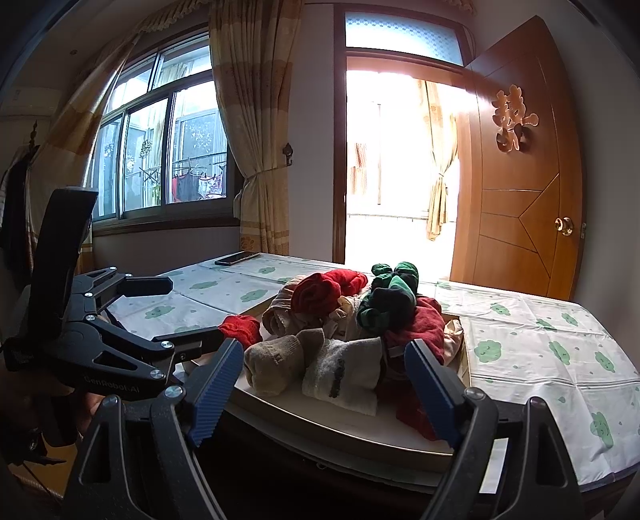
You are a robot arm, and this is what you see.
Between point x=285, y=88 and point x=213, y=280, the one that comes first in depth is point x=213, y=280.
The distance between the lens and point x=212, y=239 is 143.6 cm.
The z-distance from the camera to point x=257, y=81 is 109.0 cm.
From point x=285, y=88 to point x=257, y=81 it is 17.7 cm.
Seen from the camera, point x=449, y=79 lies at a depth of 120.2 cm.
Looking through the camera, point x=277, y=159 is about 128.1 cm away.
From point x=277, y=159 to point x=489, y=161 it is 121.3 cm.
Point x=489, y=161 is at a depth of 104.7 cm.
